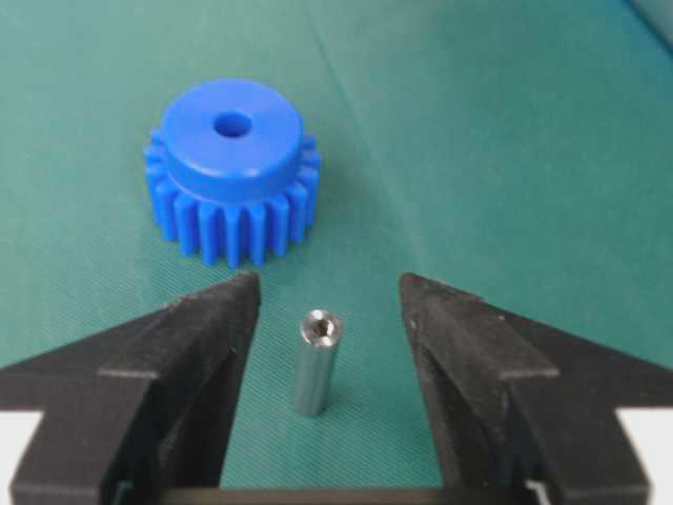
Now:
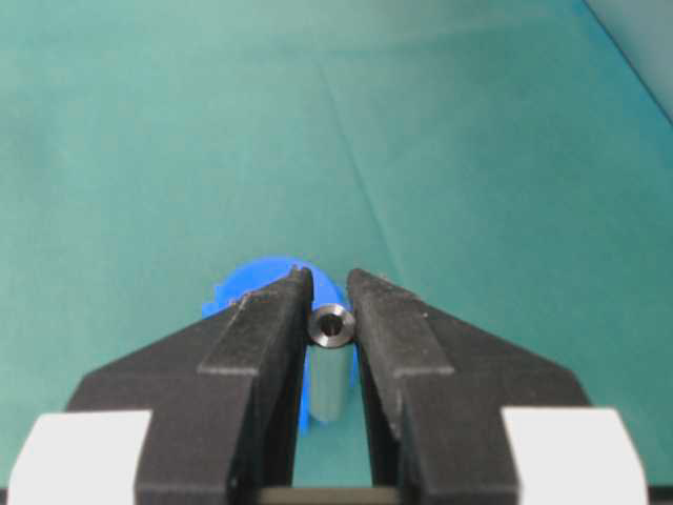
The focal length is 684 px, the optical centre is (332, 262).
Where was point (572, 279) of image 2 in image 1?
[540, 137]
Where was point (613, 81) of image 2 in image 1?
out of view
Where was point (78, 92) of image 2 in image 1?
out of view
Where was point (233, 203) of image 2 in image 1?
[187, 63]
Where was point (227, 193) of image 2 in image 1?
[181, 54]
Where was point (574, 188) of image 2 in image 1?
[540, 60]
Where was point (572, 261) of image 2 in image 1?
[539, 122]
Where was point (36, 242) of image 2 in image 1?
out of view
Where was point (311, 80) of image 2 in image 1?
out of view
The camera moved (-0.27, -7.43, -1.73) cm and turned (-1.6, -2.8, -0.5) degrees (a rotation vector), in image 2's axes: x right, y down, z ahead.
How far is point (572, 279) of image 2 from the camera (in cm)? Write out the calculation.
In image 1: (540, 137)
Lens distortion: small
Corrected for the turn = (540, 137) rotated by (1.6, 2.8, 0.5) degrees = (580, 117)
Disparity in y = 117 - 279 = -162 px
Pixels from centre = 117 - 262 = -145 px
Depth = (focal length × move down - pixels from centre × move ahead) / disparity = (684 × (-7.43) - (-145) × (-1.73)) / (-162) = (-5082.12 - 250.85) / (-162) = -5332.97 / (-162) = 32.9 cm
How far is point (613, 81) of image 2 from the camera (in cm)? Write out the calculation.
In image 1: out of view, so can't triangulate
Depth ≈ 41.0 cm
